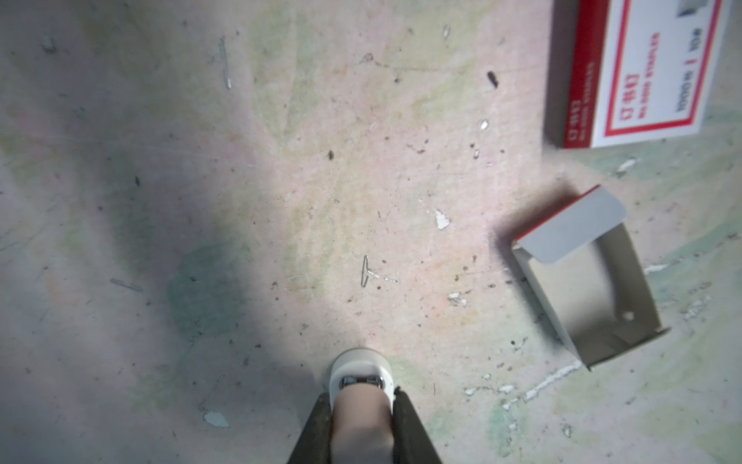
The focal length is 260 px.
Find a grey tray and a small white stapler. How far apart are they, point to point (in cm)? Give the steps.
Grey tray: at (582, 277), depth ≈ 10.0 cm
Small white stapler: at (361, 365), depth ≈ 10.9 cm
Difference across the image ≈ 9.3 cm
Depth difference = 10.9 − 10.0 = 0.9 cm
Distance = √(difference across the image² + depth difference²) = √(9.3² + 0.9²) = 9.3 cm
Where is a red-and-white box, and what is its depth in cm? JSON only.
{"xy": [642, 68], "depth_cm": 6.9}
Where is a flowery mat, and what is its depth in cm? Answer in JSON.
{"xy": [200, 121], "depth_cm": 8.6}
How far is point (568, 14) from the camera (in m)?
0.076
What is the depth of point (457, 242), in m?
0.097
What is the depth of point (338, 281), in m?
0.103
